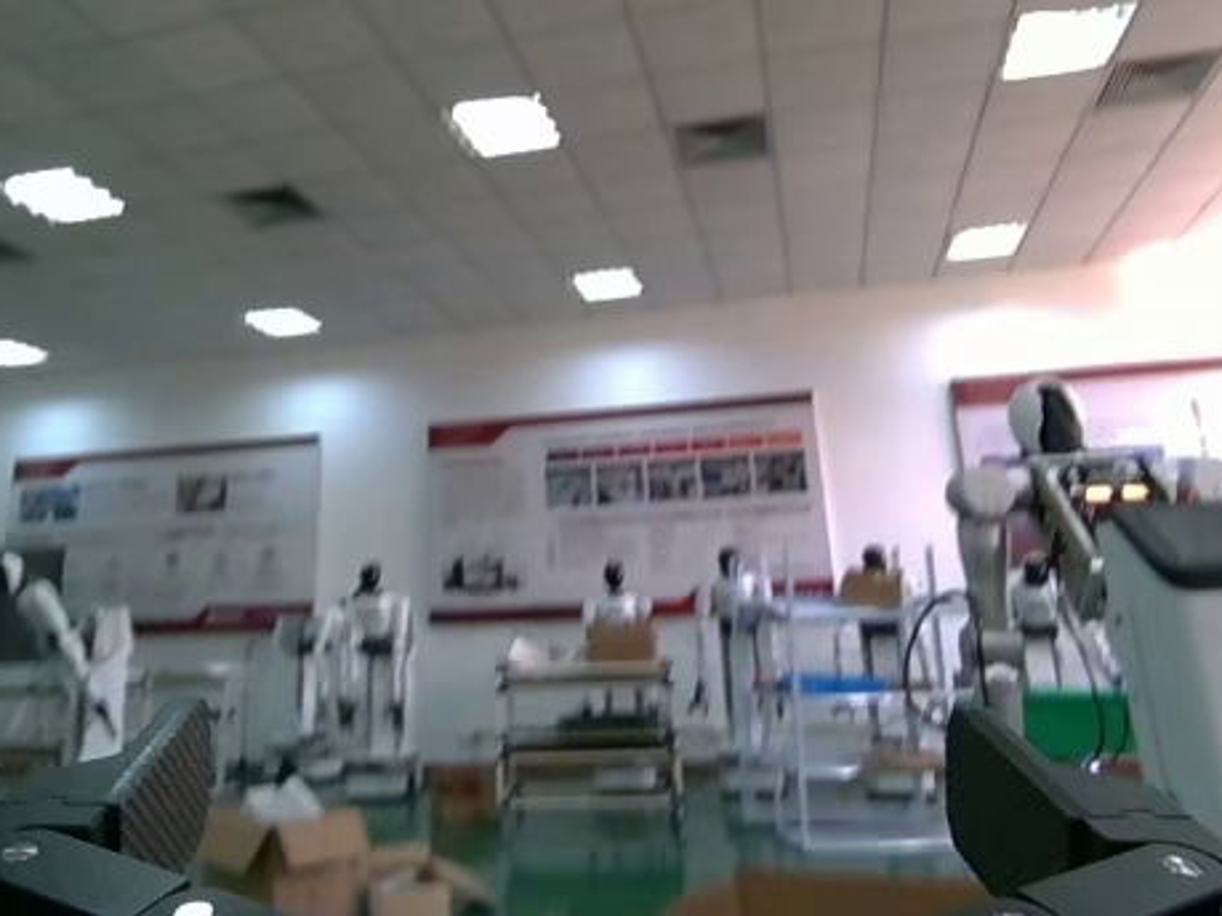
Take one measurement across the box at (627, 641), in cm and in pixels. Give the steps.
Real size ≈ 20.5 cm
Edge pixels: (587, 641), (656, 641)
Size in the image = 656 - 587 = 69 px
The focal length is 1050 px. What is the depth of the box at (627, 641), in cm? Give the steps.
Distance from the camera = focal length × real size / size in the image = 1050 × 20.5 / 69 = 312.0 cm
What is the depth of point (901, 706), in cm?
276.1
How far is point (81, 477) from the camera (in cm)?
438.5
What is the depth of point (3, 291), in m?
3.72
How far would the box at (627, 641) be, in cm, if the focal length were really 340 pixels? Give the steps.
Distance from the camera = focal length × real size / size in the image = 340 × 20.5 / 69 = 101.0 cm
